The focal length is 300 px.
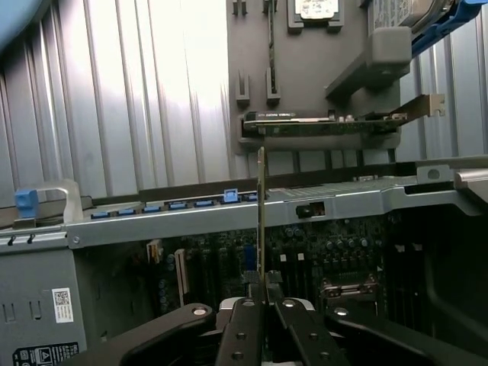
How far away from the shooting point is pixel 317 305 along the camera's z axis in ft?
1.179

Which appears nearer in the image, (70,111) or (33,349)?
(33,349)

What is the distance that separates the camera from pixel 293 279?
35.9 cm

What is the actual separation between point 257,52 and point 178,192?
19.4 cm

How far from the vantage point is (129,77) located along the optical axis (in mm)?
373

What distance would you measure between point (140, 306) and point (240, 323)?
0.277 m

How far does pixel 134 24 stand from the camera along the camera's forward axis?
0.371 meters

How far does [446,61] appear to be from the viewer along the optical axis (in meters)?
0.368

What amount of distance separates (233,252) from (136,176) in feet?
0.503

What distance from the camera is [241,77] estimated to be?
0.357 m

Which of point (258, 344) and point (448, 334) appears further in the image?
point (448, 334)

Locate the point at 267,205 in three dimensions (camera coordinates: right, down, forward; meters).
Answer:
(0.017, 0.013, 0.208)

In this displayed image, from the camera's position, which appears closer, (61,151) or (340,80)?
(340,80)

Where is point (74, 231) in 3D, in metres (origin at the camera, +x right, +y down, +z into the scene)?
(-0.119, 0.032, 0.211)

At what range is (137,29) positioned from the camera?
1.218ft

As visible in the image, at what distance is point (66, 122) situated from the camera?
1.233ft

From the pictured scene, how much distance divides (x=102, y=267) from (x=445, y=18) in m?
0.339
